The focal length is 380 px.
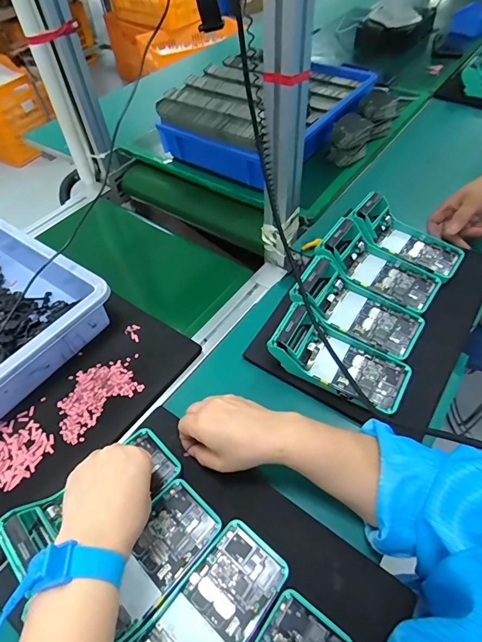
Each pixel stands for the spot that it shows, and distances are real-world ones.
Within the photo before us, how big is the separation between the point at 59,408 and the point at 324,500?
345 millimetres

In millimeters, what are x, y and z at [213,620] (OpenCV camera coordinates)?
(-25, 271, 345)

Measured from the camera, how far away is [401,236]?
60.4 cm

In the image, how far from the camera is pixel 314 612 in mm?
341

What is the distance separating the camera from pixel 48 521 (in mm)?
372

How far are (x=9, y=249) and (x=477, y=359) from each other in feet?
2.94

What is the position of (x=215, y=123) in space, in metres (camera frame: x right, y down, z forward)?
(-0.045, -0.346, 0.670)

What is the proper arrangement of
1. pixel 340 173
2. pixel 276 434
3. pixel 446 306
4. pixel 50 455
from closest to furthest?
pixel 276 434 < pixel 50 455 < pixel 446 306 < pixel 340 173

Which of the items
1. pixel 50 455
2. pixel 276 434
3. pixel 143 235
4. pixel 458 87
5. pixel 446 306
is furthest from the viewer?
pixel 143 235

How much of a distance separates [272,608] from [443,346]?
357 millimetres

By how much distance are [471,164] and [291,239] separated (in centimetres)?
47.3

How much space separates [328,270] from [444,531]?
33.3 cm

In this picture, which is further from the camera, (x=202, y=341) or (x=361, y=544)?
(x=202, y=341)

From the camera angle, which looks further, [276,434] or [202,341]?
[202,341]

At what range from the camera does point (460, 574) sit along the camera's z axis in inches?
10.47

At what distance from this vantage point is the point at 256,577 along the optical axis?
0.36m

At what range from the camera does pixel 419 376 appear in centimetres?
47.4

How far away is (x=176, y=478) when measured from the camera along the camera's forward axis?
0.42m

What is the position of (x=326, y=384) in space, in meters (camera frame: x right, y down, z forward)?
(0.107, 0.080, 0.477)

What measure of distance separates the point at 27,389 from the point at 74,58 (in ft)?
1.77

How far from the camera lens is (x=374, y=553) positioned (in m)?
0.38

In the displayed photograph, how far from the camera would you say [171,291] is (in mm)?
1089

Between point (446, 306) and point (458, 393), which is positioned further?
point (458, 393)
